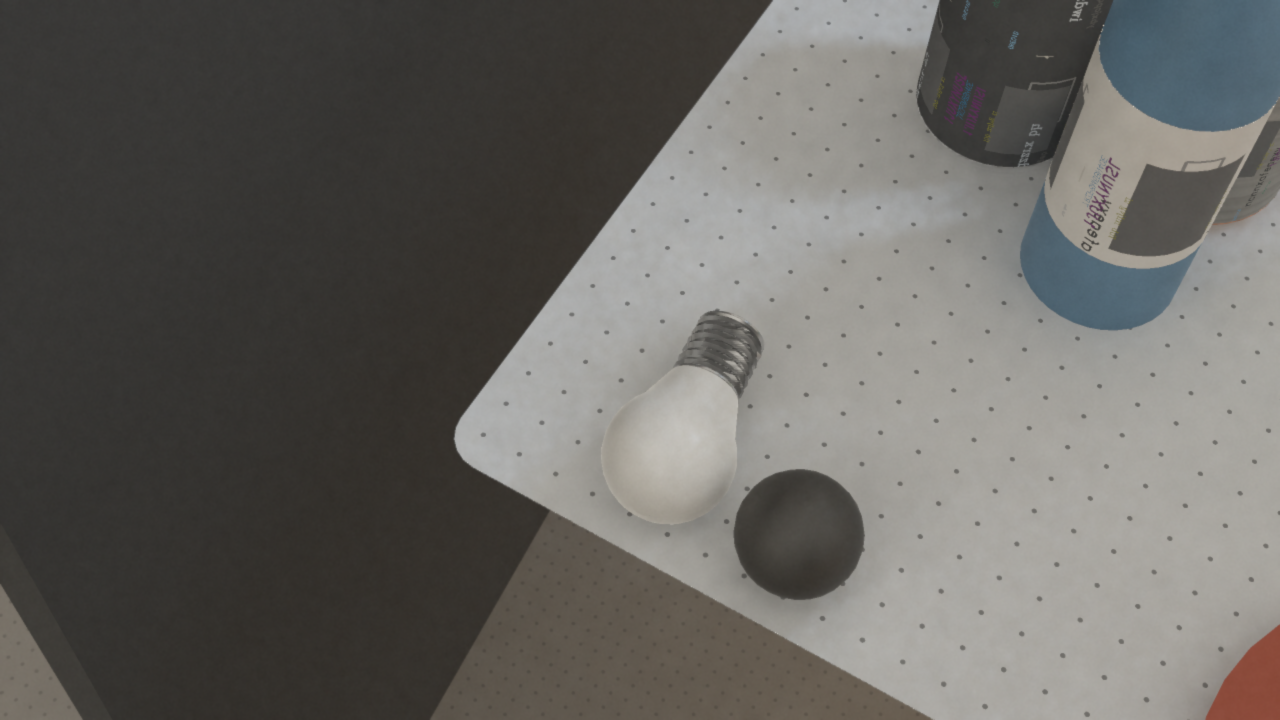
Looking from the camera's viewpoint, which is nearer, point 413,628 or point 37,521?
point 37,521

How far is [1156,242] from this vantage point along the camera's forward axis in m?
0.616

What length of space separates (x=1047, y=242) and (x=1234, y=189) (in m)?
0.079

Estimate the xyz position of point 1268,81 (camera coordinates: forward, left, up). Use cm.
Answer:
(55.0, -19.3, 8.5)

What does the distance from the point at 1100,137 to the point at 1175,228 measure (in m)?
0.046

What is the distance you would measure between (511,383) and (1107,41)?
234 mm

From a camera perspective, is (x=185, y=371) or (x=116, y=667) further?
(x=116, y=667)

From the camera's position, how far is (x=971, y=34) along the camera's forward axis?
2.130 ft

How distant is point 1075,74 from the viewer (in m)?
0.654

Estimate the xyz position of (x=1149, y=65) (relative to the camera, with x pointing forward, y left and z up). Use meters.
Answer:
(0.554, -0.157, 0.091)

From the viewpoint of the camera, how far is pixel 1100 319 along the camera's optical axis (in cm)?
65.7

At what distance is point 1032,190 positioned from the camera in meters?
0.696

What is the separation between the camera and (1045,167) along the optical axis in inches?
27.66

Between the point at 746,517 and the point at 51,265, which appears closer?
the point at 51,265

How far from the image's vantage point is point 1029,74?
650 millimetres

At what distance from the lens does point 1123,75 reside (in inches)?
22.31

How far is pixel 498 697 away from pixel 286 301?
1.894ft
